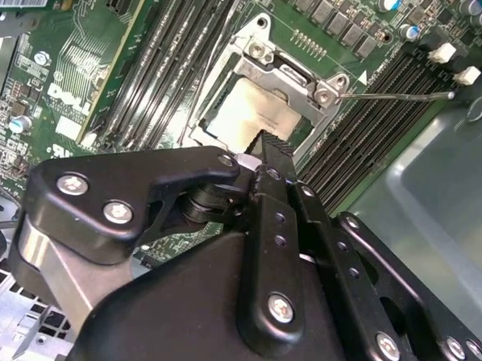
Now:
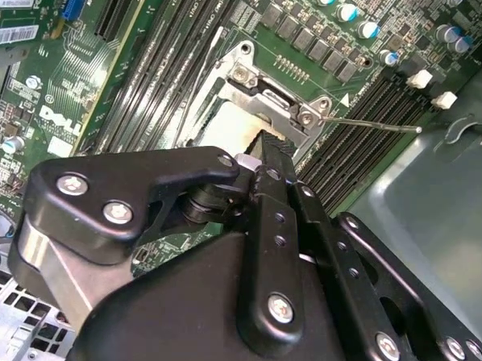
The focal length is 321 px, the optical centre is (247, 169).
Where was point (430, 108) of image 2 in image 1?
[452, 84]
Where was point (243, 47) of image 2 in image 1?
[259, 22]
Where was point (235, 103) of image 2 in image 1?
[251, 79]
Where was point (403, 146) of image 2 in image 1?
[422, 126]
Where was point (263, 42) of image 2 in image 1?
[280, 15]
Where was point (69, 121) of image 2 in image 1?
[78, 99]
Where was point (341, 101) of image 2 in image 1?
[359, 78]
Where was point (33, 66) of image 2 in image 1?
[42, 41]
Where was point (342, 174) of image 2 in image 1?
[359, 155]
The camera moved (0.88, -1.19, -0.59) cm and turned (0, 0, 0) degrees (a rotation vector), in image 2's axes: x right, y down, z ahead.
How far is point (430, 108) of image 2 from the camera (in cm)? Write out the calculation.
In image 1: (452, 84)
Lens distortion: small
Corrected for the turn = (452, 84) rotated by (0, 0, 0) degrees = (452, 84)
Parallax in y = 84 - 108 = -24 px
Pixels from centre = 84 - 169 = -85 px
Depth = (focal length × move down - pixels from centre × move ahead) / parallax = (321 × (-1.19) - (-85) × (-0.59)) / (-24) = (-381.99 - 50.15) / (-24) = -432.14 / (-24) = 18.0 cm
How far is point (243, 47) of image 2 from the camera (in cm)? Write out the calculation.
In image 1: (259, 22)
Lens distortion: small
Corrected for the turn = (259, 22) rotated by (0, 0, 0) degrees = (259, 22)
Parallax in y = 22 - 47 = -25 px
Pixels from centre = 22 - 169 = -147 px
Depth = (focal length × move down - pixels from centre × move ahead) / parallax = (321 × (-1.19) - (-147) × (-0.59)) / (-25) = (-381.99 - 86.73) / (-25) = -468.72 / (-25) = 18.7 cm
